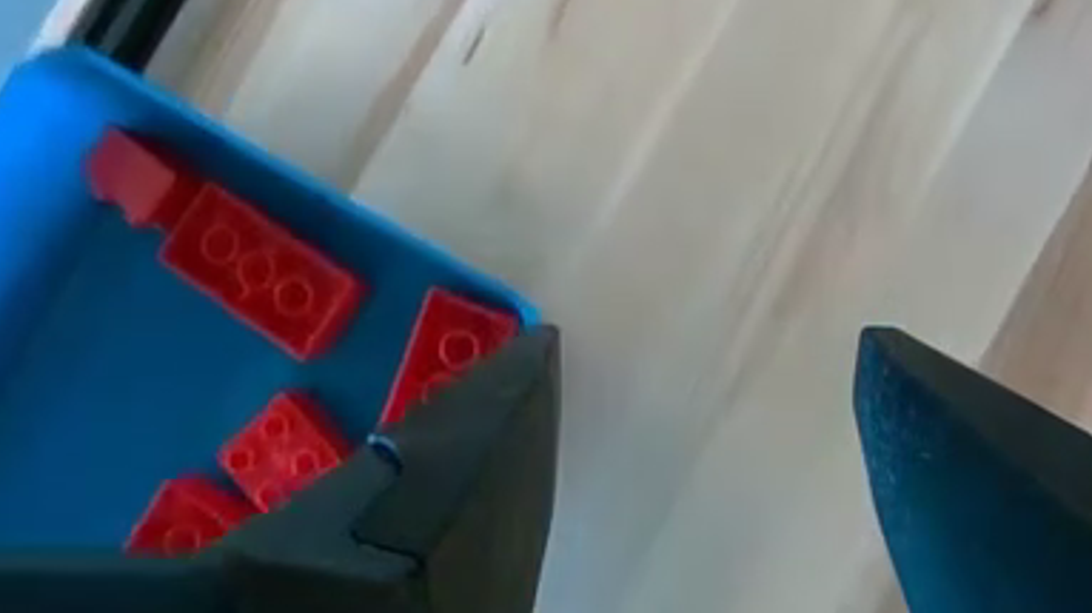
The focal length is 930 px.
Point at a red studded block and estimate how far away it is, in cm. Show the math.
Position in the image: (275, 280)
Edges: (184, 216), (341, 329)
Apparent size = sqrt((341 - 184)^2 + (329 - 216)^2) = 193 px
Real size: about 6.8 cm
Distance = focal length * real size / apparent size = 930 * 6.8 / 193 = 32.8 cm
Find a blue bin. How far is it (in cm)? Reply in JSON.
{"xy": [52, 377], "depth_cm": 33.9}
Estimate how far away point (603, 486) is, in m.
0.32
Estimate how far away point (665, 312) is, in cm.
32.7
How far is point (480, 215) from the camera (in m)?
0.34
